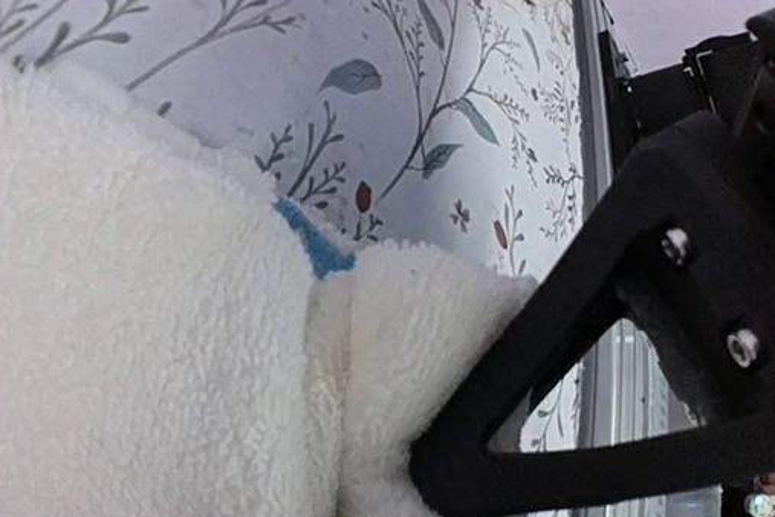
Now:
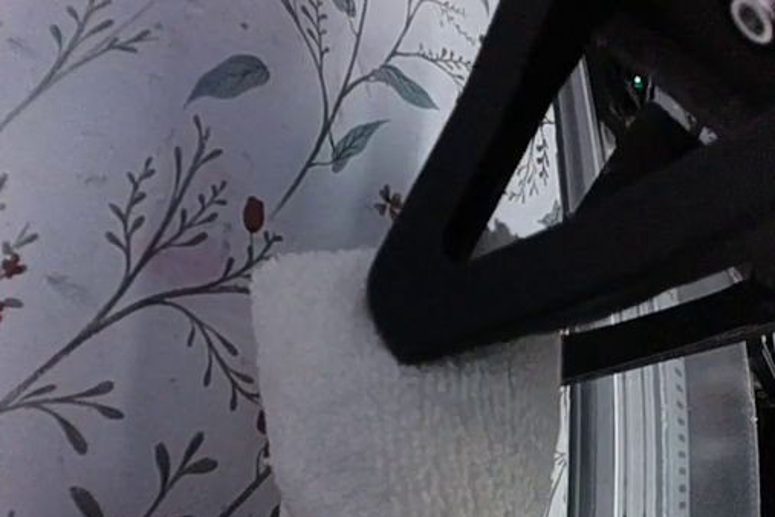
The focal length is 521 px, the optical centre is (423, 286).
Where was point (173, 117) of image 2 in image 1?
[309, 97]
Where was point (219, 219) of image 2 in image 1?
[337, 193]
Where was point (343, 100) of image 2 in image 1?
[432, 119]
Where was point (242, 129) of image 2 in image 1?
[359, 122]
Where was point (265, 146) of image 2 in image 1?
[375, 141]
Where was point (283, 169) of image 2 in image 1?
[387, 165]
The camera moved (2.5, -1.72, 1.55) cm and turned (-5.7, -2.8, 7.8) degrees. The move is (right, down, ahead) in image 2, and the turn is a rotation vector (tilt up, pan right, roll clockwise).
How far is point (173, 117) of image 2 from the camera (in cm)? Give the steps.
Same point in image 1: (309, 97)
Lens distortion: too large to triangulate
Depth by eye ≈ 9.9 cm
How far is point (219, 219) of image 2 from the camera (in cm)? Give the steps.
Same point in image 1: (337, 193)
Lens distortion: too large to triangulate
Depth by eye ≈ 10.3 cm
